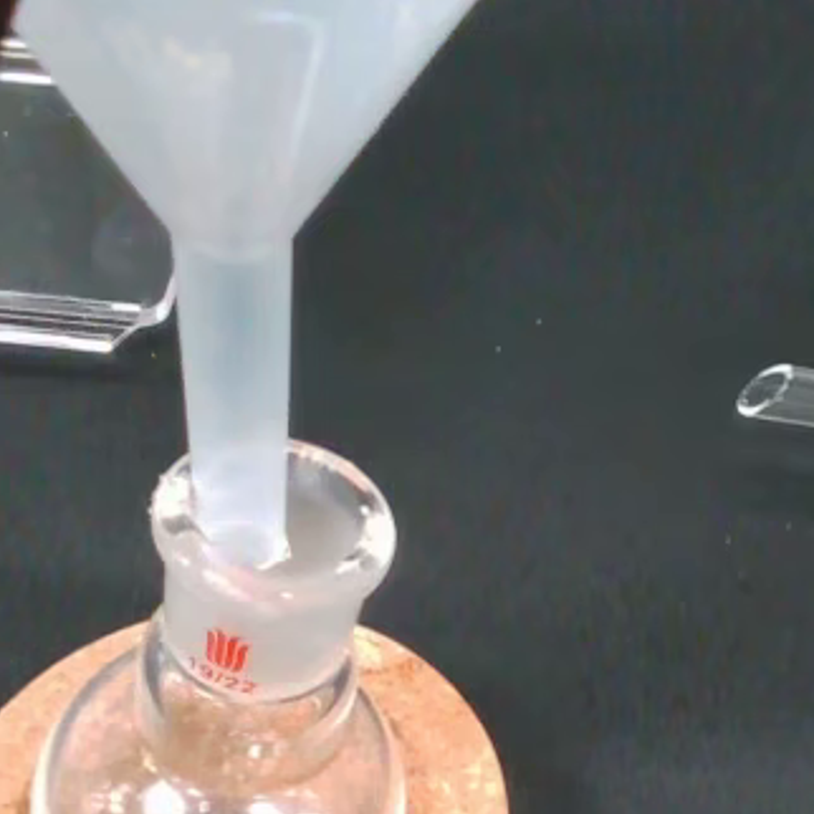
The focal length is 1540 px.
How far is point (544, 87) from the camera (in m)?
0.395
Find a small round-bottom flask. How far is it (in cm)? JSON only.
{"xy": [218, 805], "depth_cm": 19.5}
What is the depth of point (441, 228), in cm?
35.4
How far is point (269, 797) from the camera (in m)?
0.198
